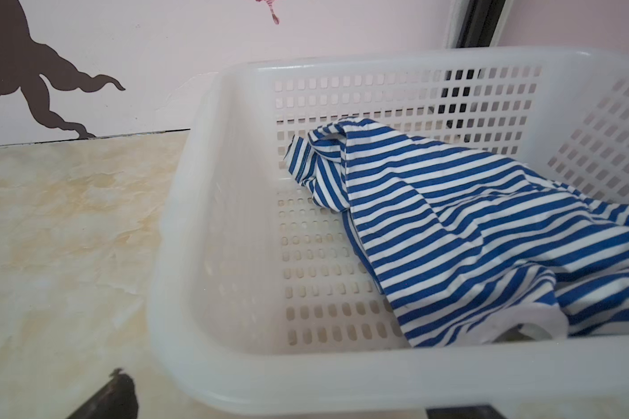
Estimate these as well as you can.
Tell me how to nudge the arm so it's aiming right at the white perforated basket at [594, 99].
right by 280 mm / up by 54 mm
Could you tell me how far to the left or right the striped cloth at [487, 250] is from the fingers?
right by 135 mm
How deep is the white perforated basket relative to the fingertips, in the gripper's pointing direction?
213 mm
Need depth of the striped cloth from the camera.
192 mm
